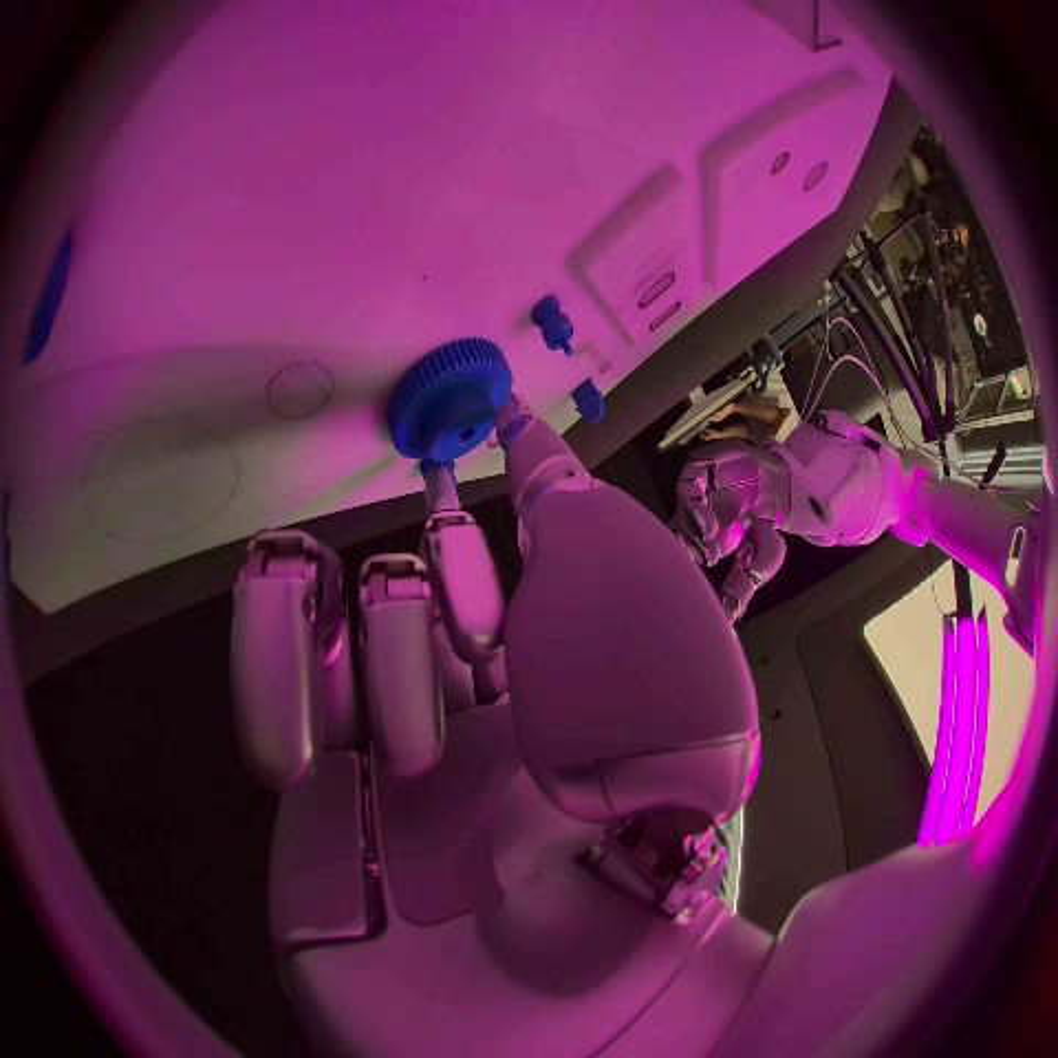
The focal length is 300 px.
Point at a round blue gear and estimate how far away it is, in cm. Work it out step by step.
Position in the image: (441, 406)
Endpoints: (401, 450), (500, 351)
Size in the image = sqrt((500 - 401)^2 + (450 - 351)^2) = 140 px
Real size: about 5.7 cm
Distance from the camera = focal length * real size / size in the image = 300 * 5.7 / 140 = 12.2 cm
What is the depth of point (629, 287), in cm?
12.1
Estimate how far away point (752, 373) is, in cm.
112.6
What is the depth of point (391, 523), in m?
0.251
